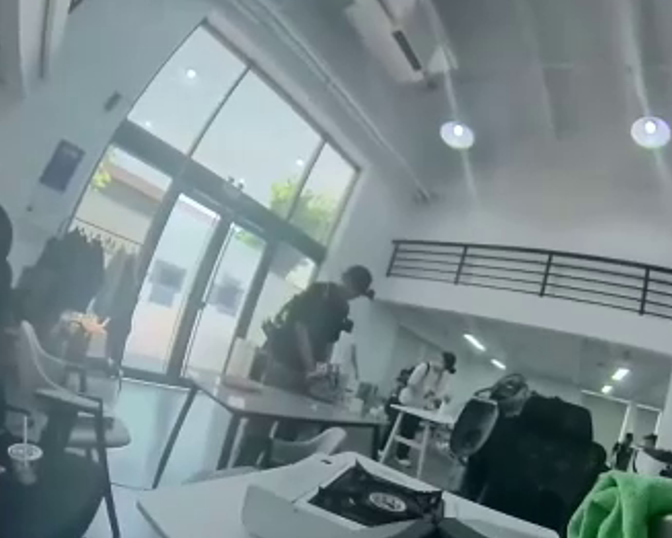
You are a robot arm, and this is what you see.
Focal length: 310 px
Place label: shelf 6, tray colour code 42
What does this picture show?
It shows a bright, high-ceilinged room with tables and chairs, where a person in dark clothes leans over a table near tall glass doors.
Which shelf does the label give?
Shelf 6
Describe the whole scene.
The view is tilted and looks across an indoor space with white walls, hanging lamps and a balcony with a black railing. Tall windows and glass doors on the left let in daylight, and a few people stand around tables further back. In front, an open white box with something black in it sits on a white table, with a bright green cloth at the lower right.
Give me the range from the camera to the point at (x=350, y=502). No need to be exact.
0.4 m.
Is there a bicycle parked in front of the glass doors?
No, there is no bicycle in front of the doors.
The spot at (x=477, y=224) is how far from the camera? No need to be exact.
5.3 m.
